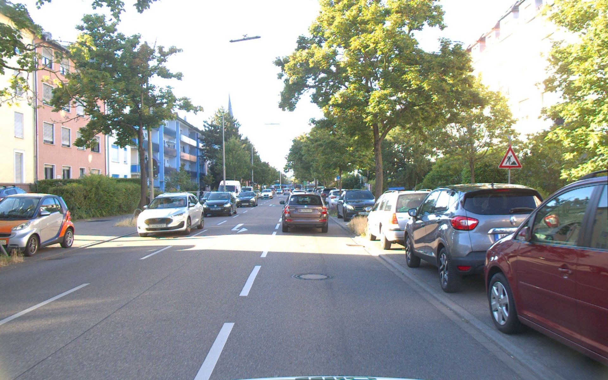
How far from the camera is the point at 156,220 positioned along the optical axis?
1837 centimetres

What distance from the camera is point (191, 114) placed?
26550 millimetres

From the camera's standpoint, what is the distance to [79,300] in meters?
7.55

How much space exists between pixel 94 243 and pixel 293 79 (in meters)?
8.49

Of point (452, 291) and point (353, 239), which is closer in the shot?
point (452, 291)

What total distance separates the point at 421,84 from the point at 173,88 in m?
14.6

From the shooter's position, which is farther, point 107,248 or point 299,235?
point 299,235

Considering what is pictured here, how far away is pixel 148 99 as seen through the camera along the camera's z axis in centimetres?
2541

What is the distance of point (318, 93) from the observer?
2202cm

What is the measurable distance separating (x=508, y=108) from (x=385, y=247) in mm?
16513

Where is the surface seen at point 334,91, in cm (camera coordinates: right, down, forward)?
(99, -346, 1956)

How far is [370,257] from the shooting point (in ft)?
40.0

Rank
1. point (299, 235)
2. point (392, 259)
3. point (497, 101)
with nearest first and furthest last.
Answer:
point (392, 259)
point (299, 235)
point (497, 101)

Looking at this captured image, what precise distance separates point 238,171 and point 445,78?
46211 mm

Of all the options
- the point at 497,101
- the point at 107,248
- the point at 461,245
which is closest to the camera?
the point at 461,245

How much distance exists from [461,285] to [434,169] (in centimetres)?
2844

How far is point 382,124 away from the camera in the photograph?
60.3 feet

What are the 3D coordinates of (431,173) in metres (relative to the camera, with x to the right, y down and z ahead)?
(8.56, -0.92, 35.63)

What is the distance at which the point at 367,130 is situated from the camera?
18.6 metres

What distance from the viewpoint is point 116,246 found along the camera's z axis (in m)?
16.0

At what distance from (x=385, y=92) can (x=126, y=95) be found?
13484mm

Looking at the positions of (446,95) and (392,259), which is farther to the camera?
(446,95)

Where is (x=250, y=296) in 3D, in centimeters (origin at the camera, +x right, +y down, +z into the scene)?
(-86, 152, 741)
